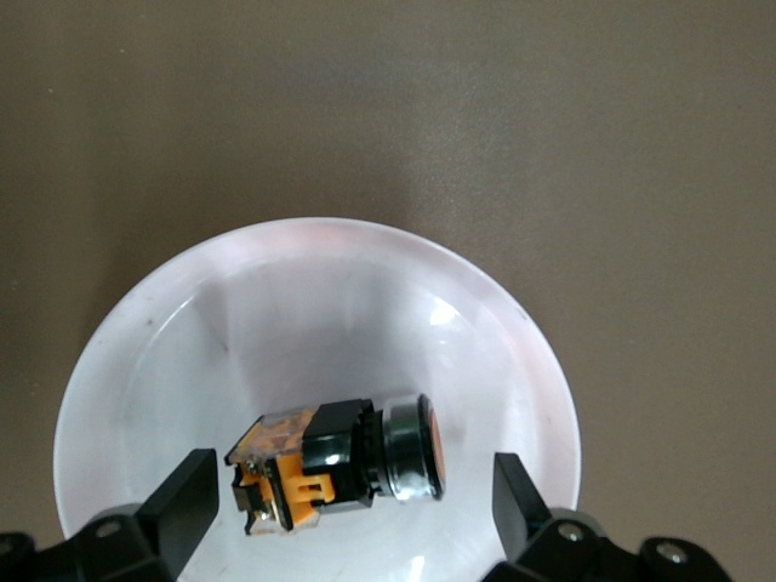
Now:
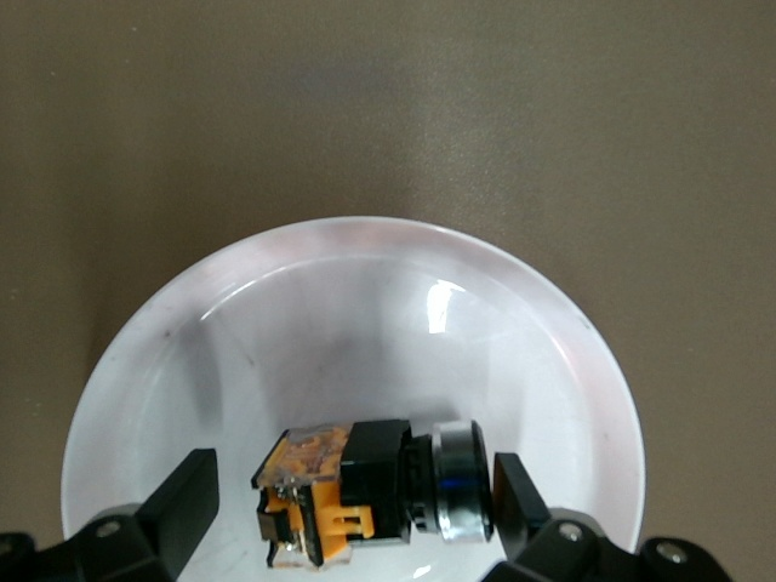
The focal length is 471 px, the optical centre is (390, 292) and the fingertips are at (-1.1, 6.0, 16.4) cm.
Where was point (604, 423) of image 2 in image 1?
[547, 408]
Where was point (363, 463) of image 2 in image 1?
[323, 437]
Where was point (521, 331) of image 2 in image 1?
[474, 325]
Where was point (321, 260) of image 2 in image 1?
[289, 257]
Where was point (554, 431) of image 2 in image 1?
[503, 414]
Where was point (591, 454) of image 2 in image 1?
[535, 436]
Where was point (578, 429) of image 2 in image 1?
[524, 414]
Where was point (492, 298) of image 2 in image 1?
[449, 296]
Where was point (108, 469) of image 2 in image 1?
[96, 446]
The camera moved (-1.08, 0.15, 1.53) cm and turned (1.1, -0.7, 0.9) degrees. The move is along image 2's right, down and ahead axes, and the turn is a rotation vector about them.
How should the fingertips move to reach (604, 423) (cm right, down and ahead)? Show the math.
Same point in image 1: (547, 408)
Lens distortion: small
With the camera's turn undone = (547, 408) rotated by (-1.1, 0.7, -0.9) degrees = (556, 416)
Disparity in x = 556 - 604 = -48 px
Pixels from centre = 556 - 390 = 166 px
Depth = (focal length × move right - pixels from centre × move ahead) / disparity = (471 × (-1.08) - 166 × 1.53) / (-48) = (-508.68 - 253.98) / (-48) = -762.66 / (-48) = 15.9 cm
Right of the camera = (x - centre x) × depth / focal length = (604 - 390) × 15.9 / 471 = 7.2 cm
Down from the camera = (y - centre y) × depth / focal length = (423 - 292) × 15.9 / 471 = 4.4 cm
From the fingertips = (right, down, depth) - fingertips = (7.2, 4.4, 15.9) - (-1.1, 6.0, 16.4) = (8.3, -1.6, -0.5) cm
Is that point where the fingertips would close? no
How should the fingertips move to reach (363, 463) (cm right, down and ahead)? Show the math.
Same point in image 1: (323, 437)
Lens distortion: small
With the camera's turn undone = (323, 437) rotated by (-1.1, 0.7, -0.9) degrees = (331, 448)
Disparity in x = 331 - 363 = -32 px
Pixels from centre = 331 - 390 = -59 px
Depth = (focal length × move right - pixels from centre × move ahead) / disparity = (471 × (-1.08) - (-59) × 1.53) / (-32) = (-508.68 - (-90.27)) / (-32) = -418.41 / (-32) = 13.1 cm
Right of the camera = (x - centre x) × depth / focal length = (363 - 390) × 13.1 / 471 = -0.8 cm
Down from the camera = (y - centre y) × depth / focal length = (463 - 292) × 13.1 / 471 = 4.8 cm
From the fingertips = (right, down, depth) - fingertips = (-0.8, 4.8, 13.1) - (-1.1, 6.0, 16.4) = (0.3, -1.2, -3.3) cm
Is that point where the fingertips would close? maybe
